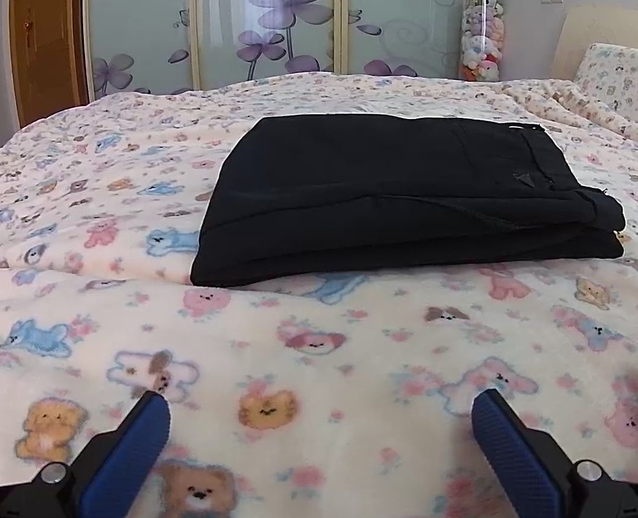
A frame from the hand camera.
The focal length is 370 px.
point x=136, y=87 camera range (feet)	6.3
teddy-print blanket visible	yes
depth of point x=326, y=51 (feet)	6.3
